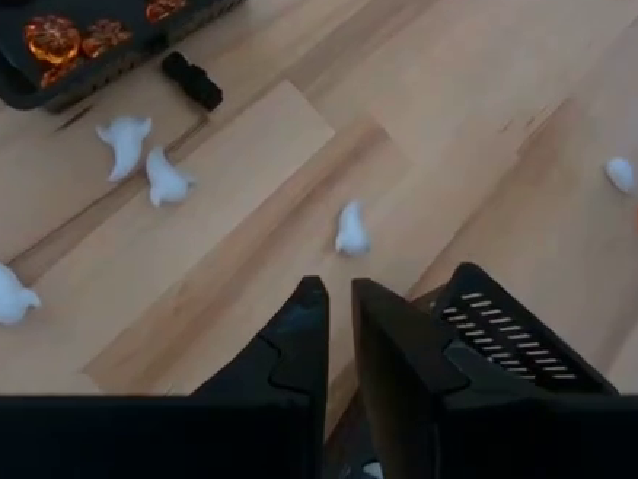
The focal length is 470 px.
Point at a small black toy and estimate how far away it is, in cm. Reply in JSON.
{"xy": [179, 70], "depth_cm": 23.7}
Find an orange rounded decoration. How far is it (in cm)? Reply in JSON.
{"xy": [50, 32], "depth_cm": 21.8}
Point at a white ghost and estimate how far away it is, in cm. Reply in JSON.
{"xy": [12, 297], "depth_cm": 19.7}
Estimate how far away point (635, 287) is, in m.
0.324
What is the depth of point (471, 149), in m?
0.299
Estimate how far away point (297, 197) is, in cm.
25.6
